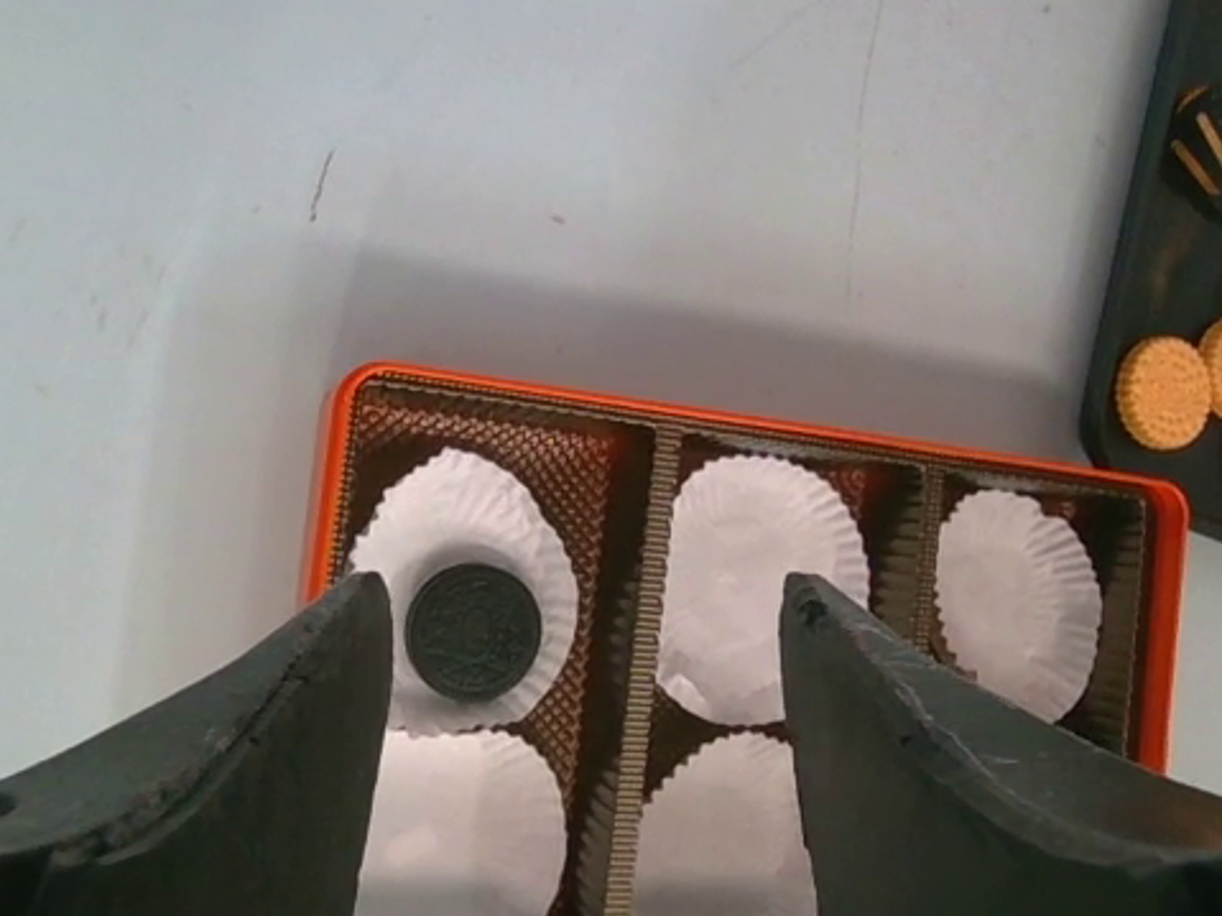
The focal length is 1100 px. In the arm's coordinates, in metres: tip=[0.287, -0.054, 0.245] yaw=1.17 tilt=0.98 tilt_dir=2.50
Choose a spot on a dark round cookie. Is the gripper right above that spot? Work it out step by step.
Dark round cookie: pixel (473, 628)
Where the gripper would land: (362, 555)
Error right in the picture ≈ 0.036 m
Error up in the picture ≈ -0.025 m
Picture right, in the arm's axes = (cos(yaw), sin(yaw)) = (cos(1.17), sin(1.17)) = (0.390, 0.921)
Picture up, in the arm's axes = (-sin(yaw), cos(yaw)) = (-0.921, 0.390)
Move = error right × picture right + error up × picture up = 0.036 × (0.390, 0.921) + (-0.025) × (-0.921, 0.390) = (0.037, 0.023) m
New position = tip + move = (0.287, -0.054) + (0.037, 0.023) = (0.324, -0.031) m
Distance to move = √(0.037² + 0.023²) = 0.044 m
Lined up (within 0.02 m)? 0.044 ≥ 0.02, so no
